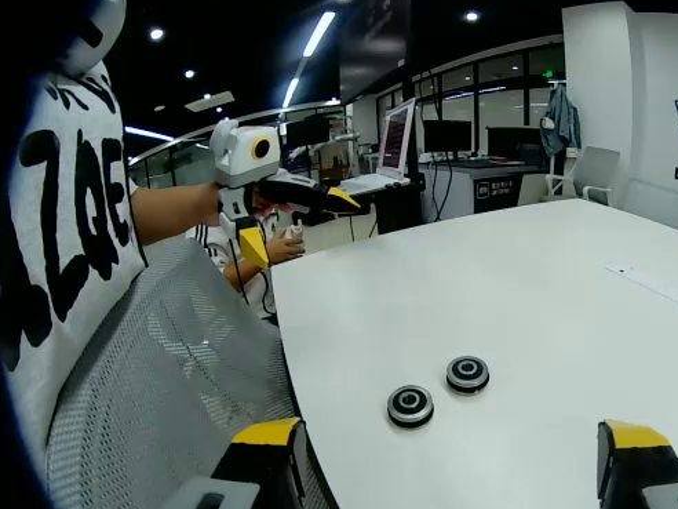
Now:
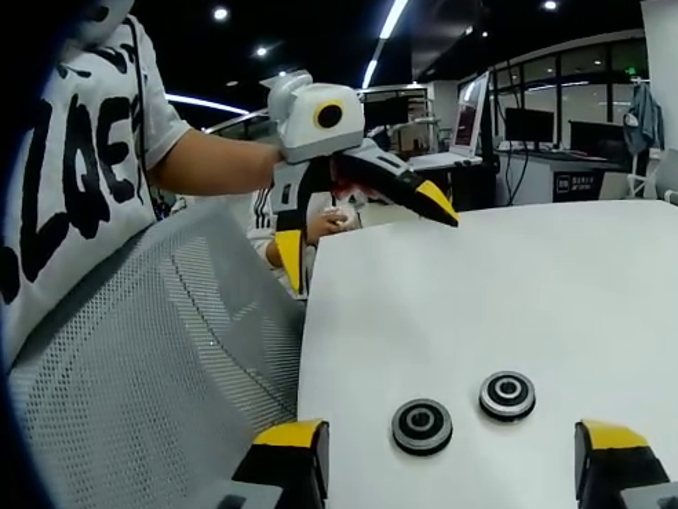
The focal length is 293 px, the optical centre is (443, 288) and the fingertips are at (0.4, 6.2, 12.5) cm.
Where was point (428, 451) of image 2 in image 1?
[419, 422]
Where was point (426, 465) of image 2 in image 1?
[418, 433]
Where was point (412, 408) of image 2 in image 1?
[401, 393]
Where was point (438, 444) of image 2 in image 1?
[425, 416]
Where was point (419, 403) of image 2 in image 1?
[406, 388]
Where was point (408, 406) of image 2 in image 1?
[398, 391]
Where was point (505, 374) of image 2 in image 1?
[463, 358]
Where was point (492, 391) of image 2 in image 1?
[456, 370]
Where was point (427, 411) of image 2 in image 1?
[413, 393]
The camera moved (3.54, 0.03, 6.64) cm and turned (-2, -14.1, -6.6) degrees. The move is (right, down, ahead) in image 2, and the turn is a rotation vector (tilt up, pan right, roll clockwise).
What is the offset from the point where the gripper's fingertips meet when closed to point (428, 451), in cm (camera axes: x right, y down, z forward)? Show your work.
Same point in image 1: (419, 422)
Lens distortion: significant, but it mostly cancels in the depth
Corrected for the turn = (419, 422) rotated by (2, 14.1, 6.6) degrees = (477, 411)
Disparity in x = 477 − 428 = 49 px
Pixels from centre = 477 − 443 = 34 px
Depth = (focal length × move right − pixels from centre × move ahead) ÷ disparity = (293 × 3.54 − 34 × 6.64) ÷ 49 = (1037.22 − 225.76) ÷ 49 = 811.46 ÷ 49 = 16.6 cm
Right of the camera ≈ -1.0 cm
Down from the camera ≈ 10.4 cm
From the fingertips = (right, down, depth) − fingertips = (-1.0, 10.4, 16.6) − (0.4, 6.2, 12.5) = (-1.4, 4.2, 4.1) cm
Would closing now pinch that exact spot? no
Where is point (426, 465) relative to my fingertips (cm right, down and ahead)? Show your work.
Same point in image 1: (418, 433)
Lens distortion: significant, but it mostly cancels in the depth
Corrected for the turn = (418, 433) rotated by (2, 14.1, 6.6) degrees = (474, 421)
Disparity in x = 474 − 426 = 48 px
Pixels from centre = 474 − 443 = 31 px
Depth = (focal length × move right − pixels from centre × move ahead) ÷ disparity = (293 × 3.54 − 31 × 6.64) ÷ 48 = (1037.22 − 205.84) ÷ 48 = 831.38 ÷ 48 = 17.3 cm
Right of the camera ≈ -1.2 cm
Down from the camera ≈ 12.0 cm
From the fingertips = (right, down, depth) − fingertips = (-1.2, 12.0, 17.3) − (0.4, 6.2, 12.5) = (-1.6, 5.8, 4.8) cm
Would closing now pinch that exact spot? no
